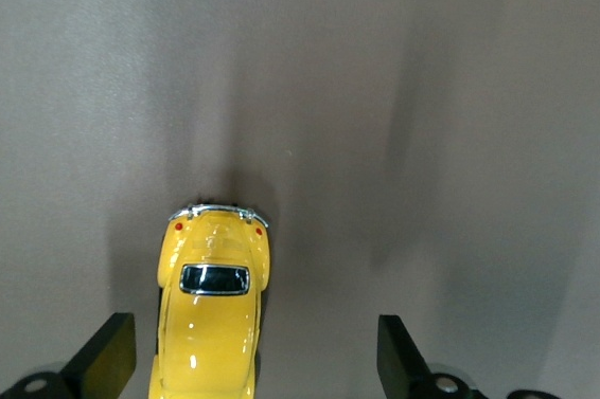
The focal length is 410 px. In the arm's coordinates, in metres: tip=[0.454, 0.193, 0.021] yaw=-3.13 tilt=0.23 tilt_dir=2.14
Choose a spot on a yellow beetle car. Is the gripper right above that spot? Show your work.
Yellow beetle car: pixel (208, 327)
Where the gripper would land: (258, 322)
Error right in the picture ≈ -0.019 m
Error up in the picture ≈ 0.008 m
Picture right, in the arm's axes = (cos(yaw), sin(yaw)) = (cos(-3.13), sin(-3.13)) = (-1.000, -0.012)
Picture up, in the arm's axes = (-sin(yaw), cos(yaw)) = (0.012, -1.000)
Move = error right × picture right + error up × picture up = -0.019 × (-1.000, -0.012) + 0.008 × (0.012, -1.000) = (0.019, -0.008) m
Target = tip + move = (0.454, 0.193) + (0.019, -0.008) = (0.473, 0.185) m
Length of the move = √(0.019² + (-0.008)²) = 0.021 m
Lined up (within 0.02 m)? 0.021 ≥ 0.02, so no
